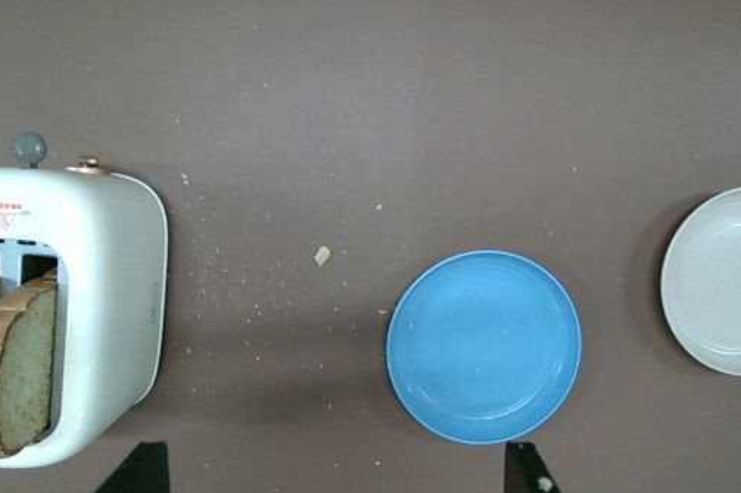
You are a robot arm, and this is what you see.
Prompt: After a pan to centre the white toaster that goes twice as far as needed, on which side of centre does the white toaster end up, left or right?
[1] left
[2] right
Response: 2

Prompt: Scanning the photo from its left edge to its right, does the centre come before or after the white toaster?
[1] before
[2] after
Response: 2

